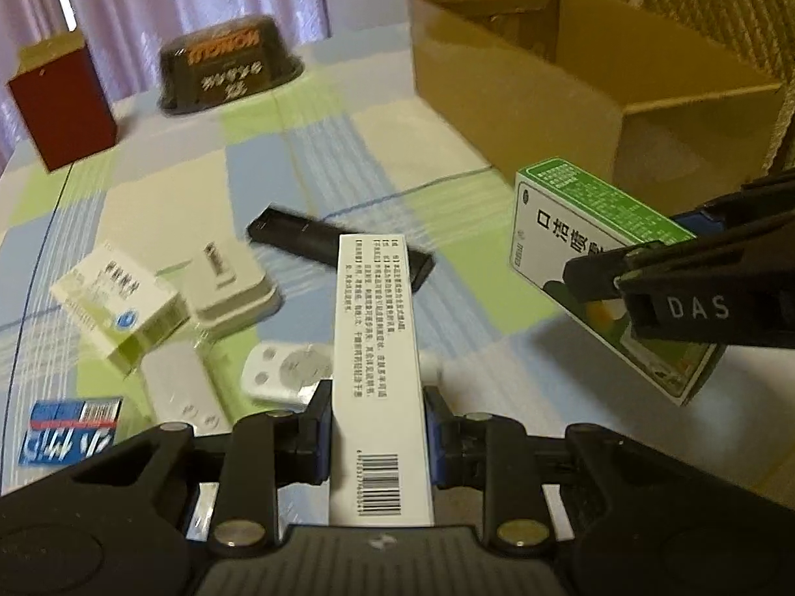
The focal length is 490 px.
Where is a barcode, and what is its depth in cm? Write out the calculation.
Location: (378, 484)
Opposite edges: (357, 485), (400, 485)
Span in pixels = 400 - 357 = 43 px
True span ≈ 1.0 cm
Depth = focal length * true span / span in pixels = 490 * 1.0 / 43 = 11.4 cm
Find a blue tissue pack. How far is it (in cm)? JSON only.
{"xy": [68, 437], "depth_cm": 23.2}
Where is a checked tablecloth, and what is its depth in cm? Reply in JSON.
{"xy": [394, 147], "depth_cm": 47.2}
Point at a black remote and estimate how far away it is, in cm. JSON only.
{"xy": [296, 235], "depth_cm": 37.5}
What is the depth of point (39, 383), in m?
0.30
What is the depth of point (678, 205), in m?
0.32
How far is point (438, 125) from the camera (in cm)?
49.8
